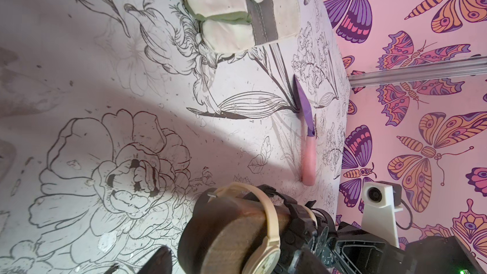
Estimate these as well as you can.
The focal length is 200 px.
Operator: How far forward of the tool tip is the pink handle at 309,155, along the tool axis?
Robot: 28.3cm
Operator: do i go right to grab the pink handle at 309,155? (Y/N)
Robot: Y
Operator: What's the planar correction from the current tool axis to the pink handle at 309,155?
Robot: right by 14.9cm, down by 10.3cm
